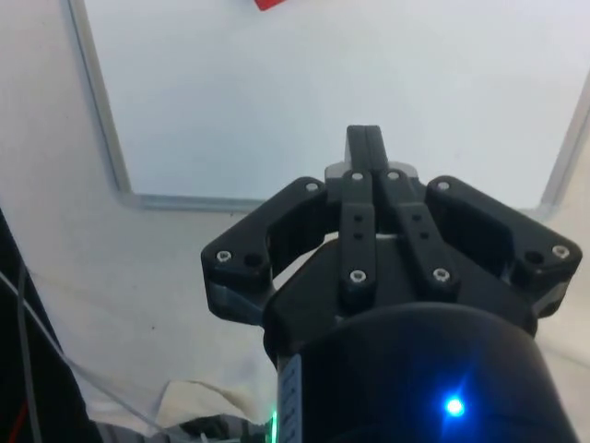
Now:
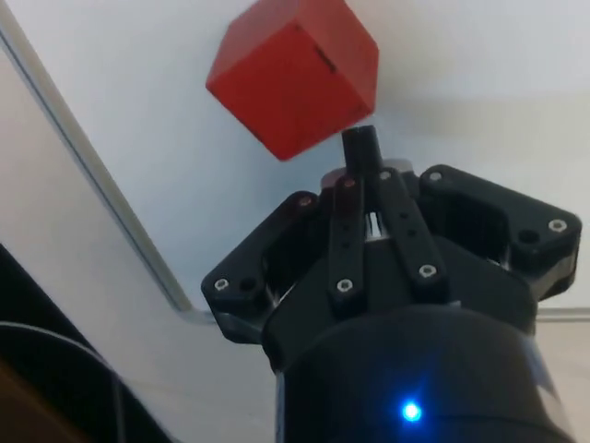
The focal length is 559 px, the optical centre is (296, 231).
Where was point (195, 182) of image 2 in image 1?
[169, 57]
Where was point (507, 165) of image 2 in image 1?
[413, 70]
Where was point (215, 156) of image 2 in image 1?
[192, 33]
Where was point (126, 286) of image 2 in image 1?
[72, 168]
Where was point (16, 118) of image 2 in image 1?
out of view
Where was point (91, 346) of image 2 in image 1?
[14, 240]
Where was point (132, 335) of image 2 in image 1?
[61, 227]
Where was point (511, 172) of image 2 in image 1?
[415, 76]
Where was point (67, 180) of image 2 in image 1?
[49, 43]
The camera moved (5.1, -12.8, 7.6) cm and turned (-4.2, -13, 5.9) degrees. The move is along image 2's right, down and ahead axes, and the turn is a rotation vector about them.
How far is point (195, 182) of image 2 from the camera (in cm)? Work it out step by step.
Match in image 1: (169, 57)
Lens distortion: small
Without the rotation = (169, 57) rotated by (4.2, 13, -5.9) degrees = (277, 24)
Disparity in y = 24 - 182 = -158 px
Pixels from centre = 24 - 231 = -207 px
Depth = (focal length · move down - pixels from centre · move ahead) / disparity = (559 · (-12.8) - (-207) · 7.6) / (-158) = (-7155.2 - (-1573.2)) / (-158) = -5582 / (-158) = 35.3 cm
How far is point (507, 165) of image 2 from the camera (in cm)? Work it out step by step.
Match in image 1: (413, 70)
Lens distortion: small
Without the rotation = (413, 70) rotated by (4.2, 13, -5.9) degrees = (538, -9)
Disparity in y = -9 - 165 = -174 px
Pixels from centre = -9 - 231 = -240 px
Depth = (focal length · move down - pixels from centre · move ahead) / disparity = (559 · (-12.8) - (-240) · 7.6) / (-174) = (-7155.2 - (-1824)) / (-174) = -5331.2 / (-174) = 30.6 cm
